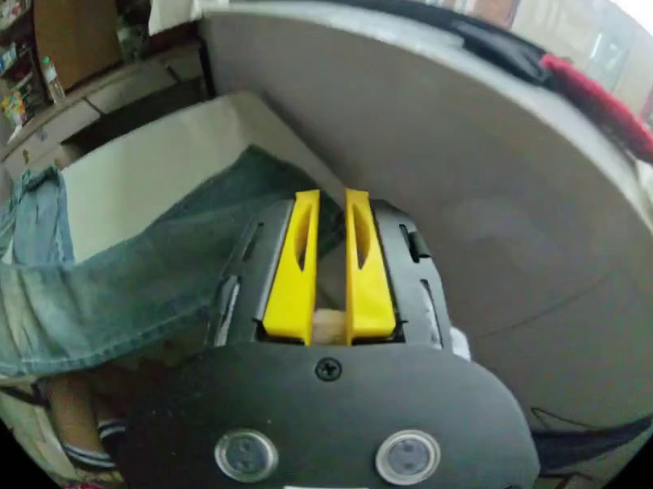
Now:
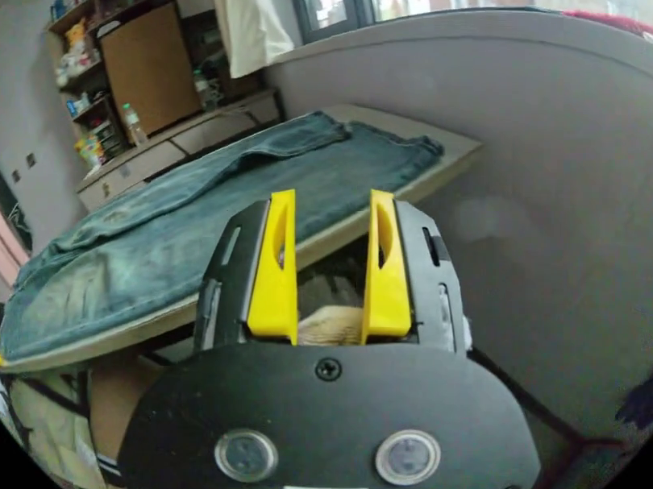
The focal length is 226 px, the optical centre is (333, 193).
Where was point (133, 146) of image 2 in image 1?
[51, 103]
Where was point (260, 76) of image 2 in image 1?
[191, 24]
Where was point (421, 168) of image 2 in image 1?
hidden
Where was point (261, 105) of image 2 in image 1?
[183, 60]
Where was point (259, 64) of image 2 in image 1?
[182, 16]
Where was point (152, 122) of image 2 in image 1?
[70, 76]
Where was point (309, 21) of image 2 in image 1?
out of view
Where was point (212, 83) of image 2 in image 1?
[137, 29]
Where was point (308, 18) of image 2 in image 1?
out of view
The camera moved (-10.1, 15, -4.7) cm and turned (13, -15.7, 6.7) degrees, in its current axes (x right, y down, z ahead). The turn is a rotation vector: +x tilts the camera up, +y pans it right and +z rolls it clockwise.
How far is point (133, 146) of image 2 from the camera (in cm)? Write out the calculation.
Match in image 1: (51, 103)
Lens distortion: too large to triangulate
Estimated depth ≈ 102.8 cm
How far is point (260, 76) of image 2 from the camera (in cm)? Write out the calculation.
Match in image 1: (191, 24)
Lens distortion: too large to triangulate
Estimated depth ≈ 128.0 cm
